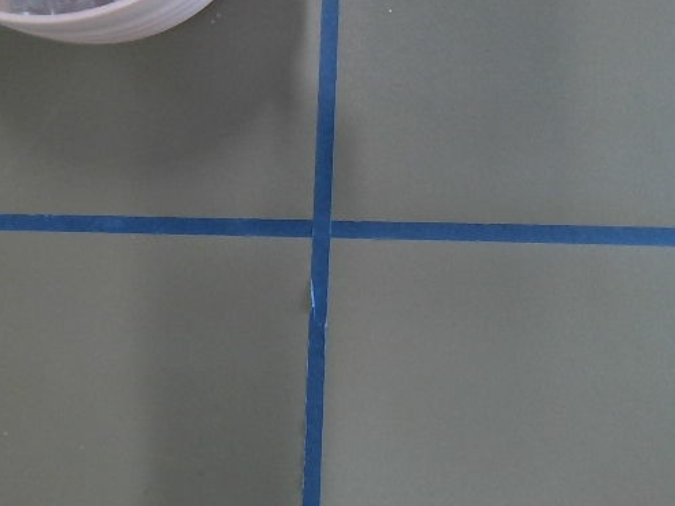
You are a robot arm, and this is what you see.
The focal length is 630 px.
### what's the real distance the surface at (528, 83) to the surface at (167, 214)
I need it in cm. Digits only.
21.6

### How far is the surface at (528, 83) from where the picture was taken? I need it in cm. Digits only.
35.2

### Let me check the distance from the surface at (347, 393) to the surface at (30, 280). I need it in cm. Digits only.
19.5

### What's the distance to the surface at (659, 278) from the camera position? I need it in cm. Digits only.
34.0

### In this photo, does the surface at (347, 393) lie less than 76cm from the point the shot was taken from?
Yes.

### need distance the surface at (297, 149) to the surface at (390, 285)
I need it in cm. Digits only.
9.3

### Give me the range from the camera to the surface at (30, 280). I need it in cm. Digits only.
36.5

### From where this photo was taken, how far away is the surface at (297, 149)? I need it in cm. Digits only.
35.9

